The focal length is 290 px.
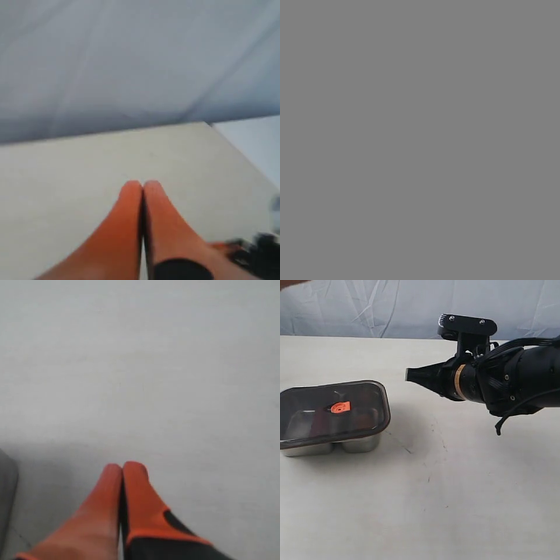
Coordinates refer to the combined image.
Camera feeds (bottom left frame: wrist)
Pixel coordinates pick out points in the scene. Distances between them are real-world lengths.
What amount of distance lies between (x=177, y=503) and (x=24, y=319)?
1.019 feet

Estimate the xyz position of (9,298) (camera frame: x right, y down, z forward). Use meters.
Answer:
(-0.191, -0.178, 0.408)

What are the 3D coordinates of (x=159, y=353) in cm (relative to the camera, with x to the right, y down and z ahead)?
(2.2, -7.5, 32.2)

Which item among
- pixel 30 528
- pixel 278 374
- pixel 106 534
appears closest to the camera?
pixel 106 534

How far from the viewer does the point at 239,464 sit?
0.830 feet

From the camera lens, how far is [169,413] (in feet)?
0.934

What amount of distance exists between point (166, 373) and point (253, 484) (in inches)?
5.38

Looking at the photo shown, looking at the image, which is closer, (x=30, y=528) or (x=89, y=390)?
(x=30, y=528)

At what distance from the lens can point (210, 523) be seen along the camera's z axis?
0.771 feet

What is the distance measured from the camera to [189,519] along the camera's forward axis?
0.781ft

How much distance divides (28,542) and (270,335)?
0.310m

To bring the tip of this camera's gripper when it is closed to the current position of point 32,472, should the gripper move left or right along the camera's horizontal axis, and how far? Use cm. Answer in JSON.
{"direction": "left", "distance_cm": 9.7}

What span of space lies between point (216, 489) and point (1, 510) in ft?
0.593

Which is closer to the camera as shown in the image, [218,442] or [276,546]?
[276,546]

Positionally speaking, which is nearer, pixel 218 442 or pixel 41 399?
pixel 218 442

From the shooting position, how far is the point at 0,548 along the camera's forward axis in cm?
24.5

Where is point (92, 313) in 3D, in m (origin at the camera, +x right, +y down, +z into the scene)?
(-0.061, -0.139, 0.368)

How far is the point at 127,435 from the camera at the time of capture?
11.02 inches

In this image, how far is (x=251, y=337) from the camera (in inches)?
12.37

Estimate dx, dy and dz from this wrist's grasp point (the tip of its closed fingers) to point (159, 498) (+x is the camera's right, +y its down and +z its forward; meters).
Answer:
(0.013, -0.003, -0.030)

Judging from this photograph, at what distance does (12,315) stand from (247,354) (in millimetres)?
311

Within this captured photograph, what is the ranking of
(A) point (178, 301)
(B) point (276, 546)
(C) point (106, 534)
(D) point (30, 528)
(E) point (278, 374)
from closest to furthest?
(C) point (106, 534) → (B) point (276, 546) → (D) point (30, 528) → (E) point (278, 374) → (A) point (178, 301)

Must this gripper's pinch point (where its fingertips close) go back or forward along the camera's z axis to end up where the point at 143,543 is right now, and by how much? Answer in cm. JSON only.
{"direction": "back", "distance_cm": 5.5}

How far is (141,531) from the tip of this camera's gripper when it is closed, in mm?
50

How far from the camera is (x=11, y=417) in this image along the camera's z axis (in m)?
0.310

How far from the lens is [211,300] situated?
0.349m

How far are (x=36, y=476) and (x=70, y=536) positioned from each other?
8.82 inches
